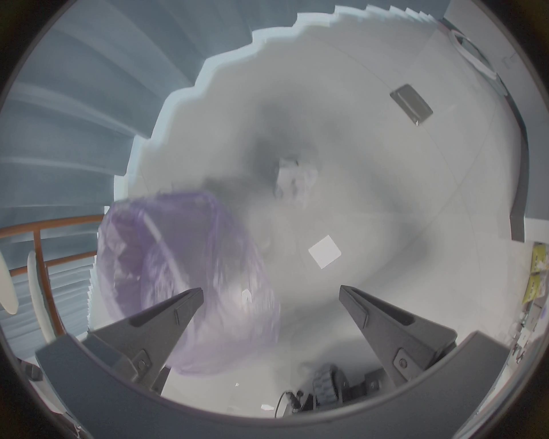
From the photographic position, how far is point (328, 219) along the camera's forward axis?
31.6 centimetres

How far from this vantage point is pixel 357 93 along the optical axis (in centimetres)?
27.4

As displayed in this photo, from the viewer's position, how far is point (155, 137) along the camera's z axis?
39.1 cm

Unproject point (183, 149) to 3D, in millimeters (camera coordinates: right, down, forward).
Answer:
(-267, -207, 373)

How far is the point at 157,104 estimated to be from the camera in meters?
0.333

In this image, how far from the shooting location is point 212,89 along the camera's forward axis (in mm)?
341

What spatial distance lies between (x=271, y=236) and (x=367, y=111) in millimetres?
393

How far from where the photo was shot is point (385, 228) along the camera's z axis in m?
0.284

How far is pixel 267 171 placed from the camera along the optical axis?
0.336m

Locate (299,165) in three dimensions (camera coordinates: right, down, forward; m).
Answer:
(0.047, -0.096, 0.255)

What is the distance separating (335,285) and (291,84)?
1.711 feet

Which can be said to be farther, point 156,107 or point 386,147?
point 156,107

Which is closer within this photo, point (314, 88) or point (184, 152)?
point (314, 88)

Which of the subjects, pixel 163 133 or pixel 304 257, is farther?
pixel 163 133

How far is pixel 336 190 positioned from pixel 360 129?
0.162m

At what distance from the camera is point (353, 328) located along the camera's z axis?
309 millimetres

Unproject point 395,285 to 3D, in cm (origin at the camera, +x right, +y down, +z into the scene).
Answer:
(29.6, 16.0, 27.7)

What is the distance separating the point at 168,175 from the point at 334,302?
590mm

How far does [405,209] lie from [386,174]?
0.301 ft

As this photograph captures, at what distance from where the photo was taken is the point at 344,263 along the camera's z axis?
0.311 m

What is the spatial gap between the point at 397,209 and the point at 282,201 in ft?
0.874
